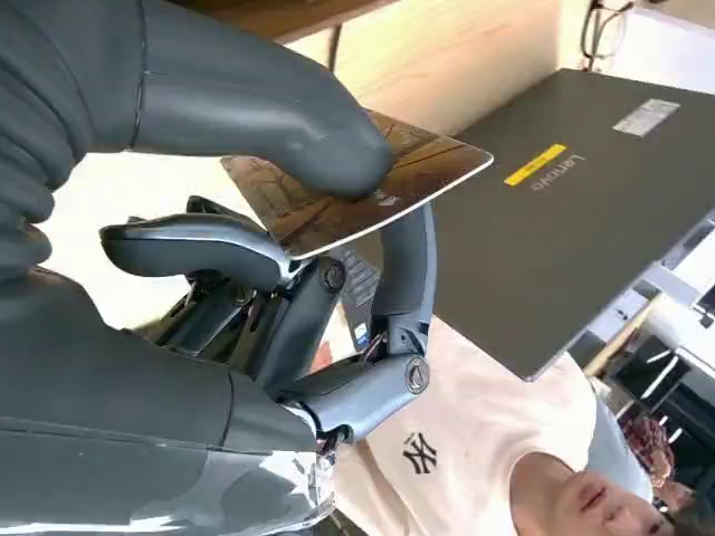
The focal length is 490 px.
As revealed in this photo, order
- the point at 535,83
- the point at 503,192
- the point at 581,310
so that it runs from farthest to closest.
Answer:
the point at 535,83 → the point at 503,192 → the point at 581,310

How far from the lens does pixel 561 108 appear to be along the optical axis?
19.54 inches

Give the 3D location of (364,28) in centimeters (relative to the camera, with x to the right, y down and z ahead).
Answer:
(0.6, -18.3, 36.8)

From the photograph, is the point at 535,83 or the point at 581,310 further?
the point at 535,83

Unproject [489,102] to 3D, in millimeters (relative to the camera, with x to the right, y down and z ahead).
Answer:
(146, -182, 524)

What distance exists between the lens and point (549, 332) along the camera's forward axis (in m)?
0.30

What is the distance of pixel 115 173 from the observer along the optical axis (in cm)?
32.9

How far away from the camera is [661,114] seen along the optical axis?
0.44 meters

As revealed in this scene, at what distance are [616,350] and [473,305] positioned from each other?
9.097ft

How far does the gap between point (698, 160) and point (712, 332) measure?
17.969 ft

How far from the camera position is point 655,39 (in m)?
0.56

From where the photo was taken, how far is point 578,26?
54.4cm

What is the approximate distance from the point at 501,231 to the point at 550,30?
0.928 ft

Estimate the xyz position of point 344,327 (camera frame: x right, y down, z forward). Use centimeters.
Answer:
(-1.5, 7.5, 60.8)

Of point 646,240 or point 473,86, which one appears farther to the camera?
point 473,86

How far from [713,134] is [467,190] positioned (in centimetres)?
21.4

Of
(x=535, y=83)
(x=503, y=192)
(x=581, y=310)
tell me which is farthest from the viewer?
(x=535, y=83)

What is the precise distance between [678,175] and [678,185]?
14mm

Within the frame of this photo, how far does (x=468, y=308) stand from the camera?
33.6 cm

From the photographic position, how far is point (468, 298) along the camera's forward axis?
1.124 feet

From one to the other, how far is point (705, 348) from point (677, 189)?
550.5cm

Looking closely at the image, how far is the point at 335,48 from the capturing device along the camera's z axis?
1.193ft
